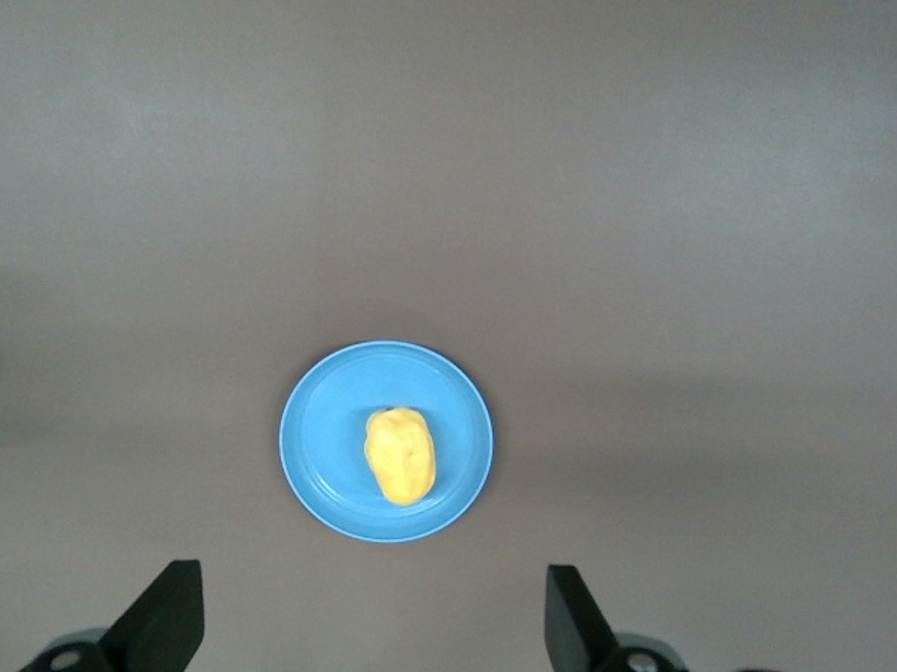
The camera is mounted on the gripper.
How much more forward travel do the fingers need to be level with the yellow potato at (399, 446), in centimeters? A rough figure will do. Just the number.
34

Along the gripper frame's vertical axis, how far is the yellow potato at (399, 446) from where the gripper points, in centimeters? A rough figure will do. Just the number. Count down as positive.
5

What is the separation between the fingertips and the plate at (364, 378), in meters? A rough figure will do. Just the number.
0.38

